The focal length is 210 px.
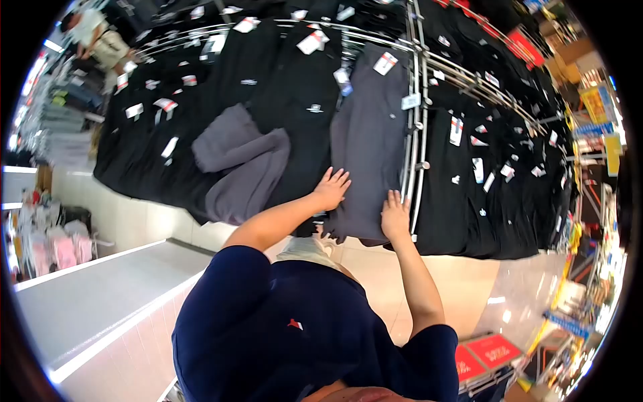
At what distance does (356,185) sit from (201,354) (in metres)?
0.626

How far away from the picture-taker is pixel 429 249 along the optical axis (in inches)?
23.59

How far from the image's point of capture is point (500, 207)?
629 mm

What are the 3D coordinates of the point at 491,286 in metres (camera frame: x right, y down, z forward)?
(1.769, 0.873, 1.411)

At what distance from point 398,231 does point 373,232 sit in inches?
4.26

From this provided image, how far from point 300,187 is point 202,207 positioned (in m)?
0.316

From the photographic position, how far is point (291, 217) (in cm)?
46.6

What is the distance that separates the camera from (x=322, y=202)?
54.4 centimetres

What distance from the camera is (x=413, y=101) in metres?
0.605

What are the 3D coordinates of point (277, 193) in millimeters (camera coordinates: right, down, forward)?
(-120, -23, 596)

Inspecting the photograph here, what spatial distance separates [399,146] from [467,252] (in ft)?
1.583

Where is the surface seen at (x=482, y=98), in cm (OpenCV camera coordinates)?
(71.6, -44.9, 60.1)

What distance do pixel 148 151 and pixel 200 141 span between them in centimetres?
26.1

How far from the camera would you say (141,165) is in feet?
1.842

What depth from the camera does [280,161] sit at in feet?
2.101

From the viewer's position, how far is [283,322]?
0.243 meters

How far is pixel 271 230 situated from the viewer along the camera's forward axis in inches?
16.23

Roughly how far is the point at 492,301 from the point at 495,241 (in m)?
1.654
